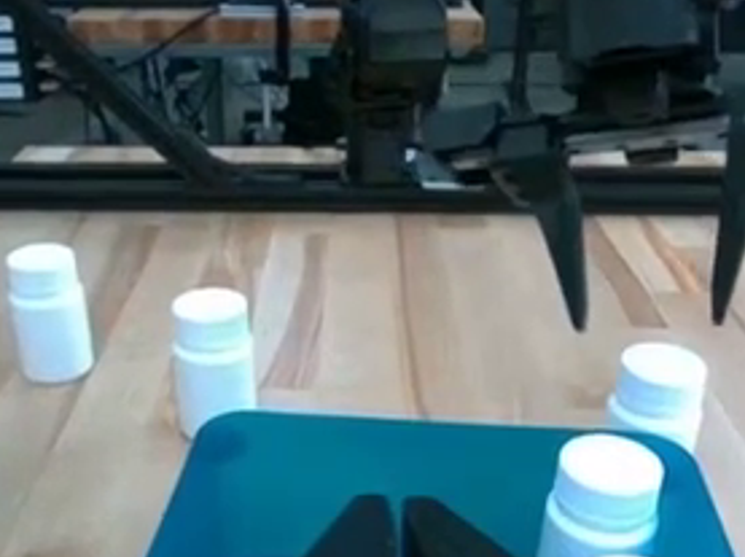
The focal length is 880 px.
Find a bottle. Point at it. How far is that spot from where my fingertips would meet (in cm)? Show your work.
Where the fingertips would meet: at (414, 541), depth ≈ 10.9 cm
Bottle: at (654, 396), depth ≈ 36.4 cm
Ahead = object depth - fingertip depth = 36.4 - 10.9 = 25.5 cm
Right of the fingertips ≈ 12.5 cm
Down from the fingertips ≈ -1.6 cm
Straight-line distance = sqrt(ahead^2 + right^2 + down^2) = sqrt(25.5^2 + 12.5^2 + (-1.6)^2) = 28.4 cm
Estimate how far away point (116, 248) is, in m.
0.66
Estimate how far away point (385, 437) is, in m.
0.33
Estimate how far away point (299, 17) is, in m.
1.62
